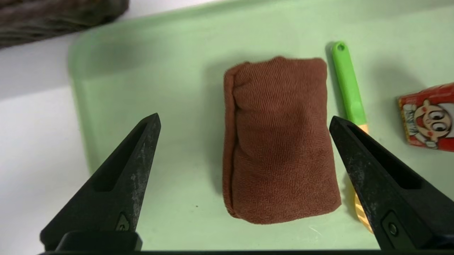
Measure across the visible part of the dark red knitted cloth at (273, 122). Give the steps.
Real size ≈ 11.6 cm
Endpoints: (267, 61), (284, 221)
Size in pixels = sqrt((284 - 267)^2 + (221 - 61)^2) = 161 px
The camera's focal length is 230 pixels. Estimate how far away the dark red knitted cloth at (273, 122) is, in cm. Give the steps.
Distance from the camera = focal length * real size / size in pixels = 230 * 11.6 / 161 = 16.6 cm
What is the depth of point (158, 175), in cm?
21.9
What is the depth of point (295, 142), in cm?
15.4
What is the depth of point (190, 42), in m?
0.217
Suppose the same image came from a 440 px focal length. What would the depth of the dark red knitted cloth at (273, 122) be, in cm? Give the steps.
Distance from the camera = focal length * real size / size in pixels = 440 * 11.6 / 161 = 31.7 cm
